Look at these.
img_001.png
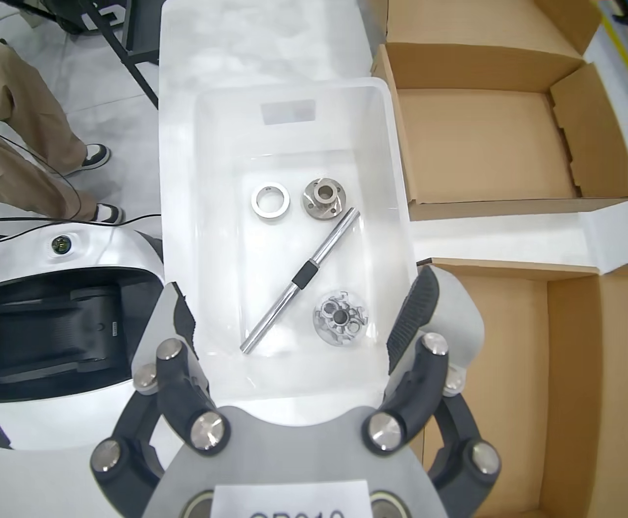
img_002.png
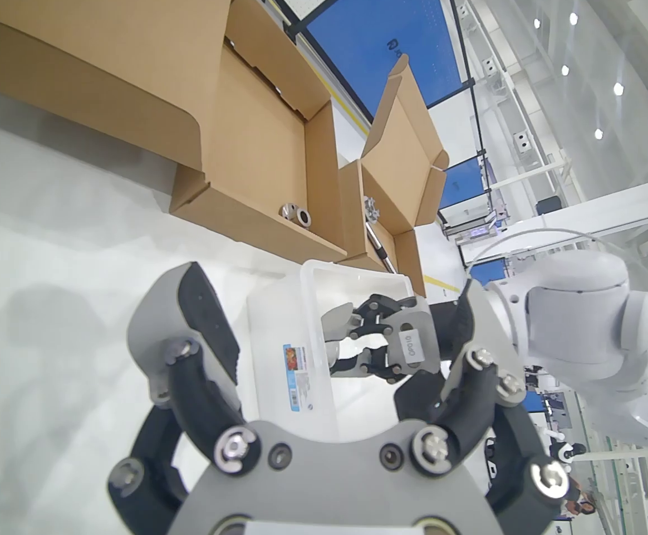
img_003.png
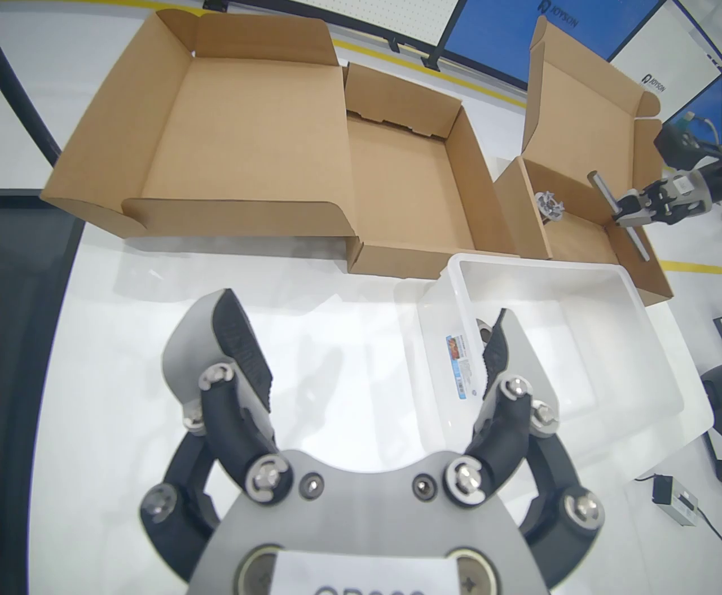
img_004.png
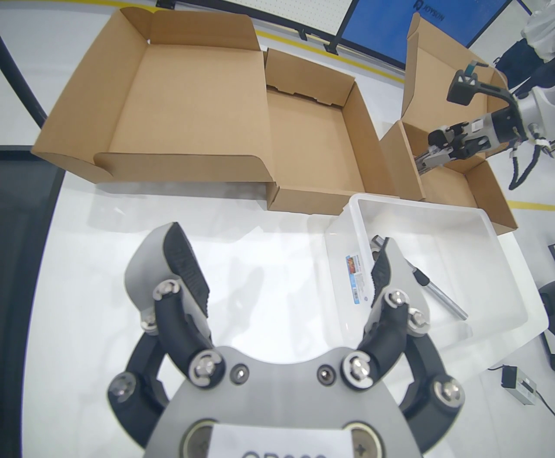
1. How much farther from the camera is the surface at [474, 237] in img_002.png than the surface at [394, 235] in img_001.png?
5235 mm.
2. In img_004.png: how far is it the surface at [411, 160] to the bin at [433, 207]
124 mm.
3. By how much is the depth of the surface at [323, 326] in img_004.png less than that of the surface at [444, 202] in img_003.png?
142 mm.
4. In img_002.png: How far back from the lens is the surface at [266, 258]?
354 mm.
